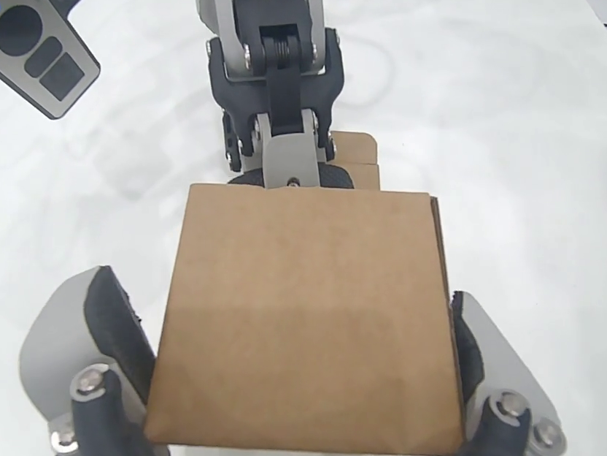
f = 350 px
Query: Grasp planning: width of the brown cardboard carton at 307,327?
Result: 0.080 meters
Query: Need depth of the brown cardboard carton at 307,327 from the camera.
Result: 0.097 meters
